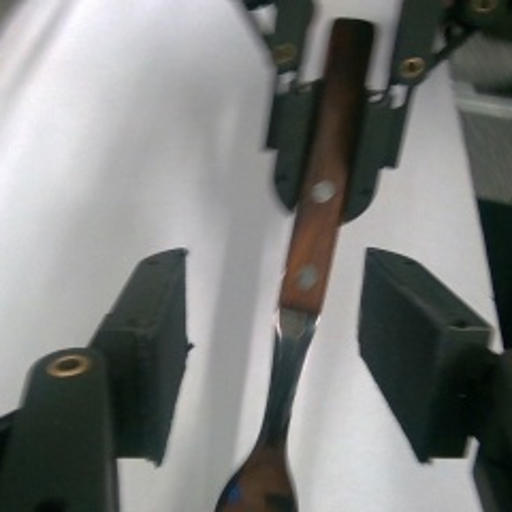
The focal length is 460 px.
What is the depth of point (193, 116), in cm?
24.0
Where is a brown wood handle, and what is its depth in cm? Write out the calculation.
Pixel: (340, 105)
Edge pixels: (308, 161), (348, 169)
Apparent size = sqrt((348 - 308)**2 + (169 - 161)**2) = 41 px
Actual size ~ 1.3 cm
Distance from the camera = focal length * actual size / apparent size = 460 * 1.3 / 41 = 14.6 cm
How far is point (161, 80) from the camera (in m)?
0.253
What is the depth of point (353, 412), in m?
0.170
